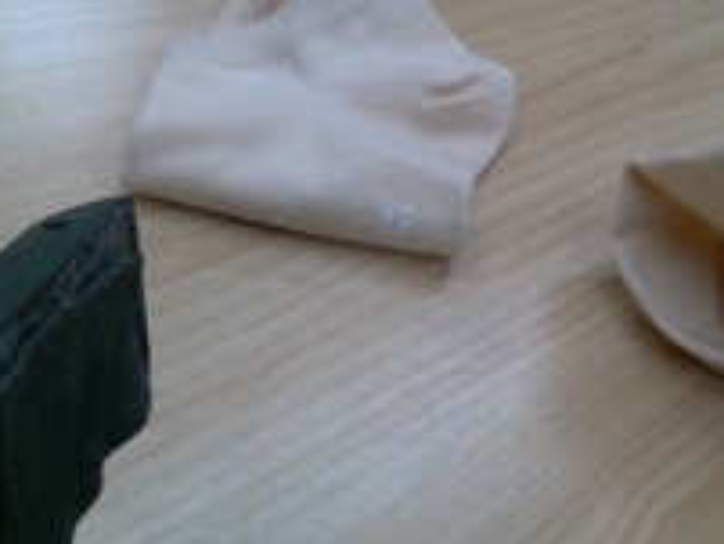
Depth estimate for the spot at pixel (470, 127), please. Answer in centimetres. No need to be exact. Tell me briefly.
The spot at pixel (470, 127) sits about 21 cm away.
What's the distance between the spot at pixel (527, 253) and the spot at pixel (477, 196), in centimetres? No need to be exact. Tell me briefly.
Just about 2 cm.
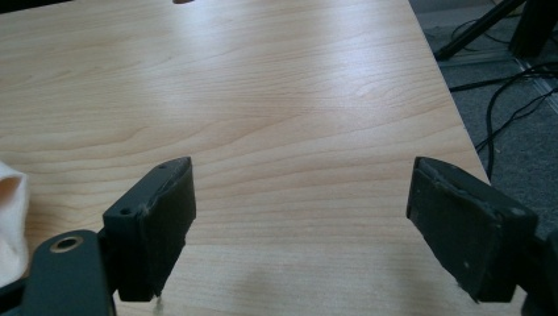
Depth estimate for the spot at pixel (152, 245), please. Answer in centimetres. No need to be exact. Tell me briefly.
The spot at pixel (152, 245) sits about 7 cm away.
What's the distance between the spot at pixel (332, 152) and the spot at pixel (521, 48), in centimetres? No need to be exact. Tell me briefly.
Just about 136 cm.
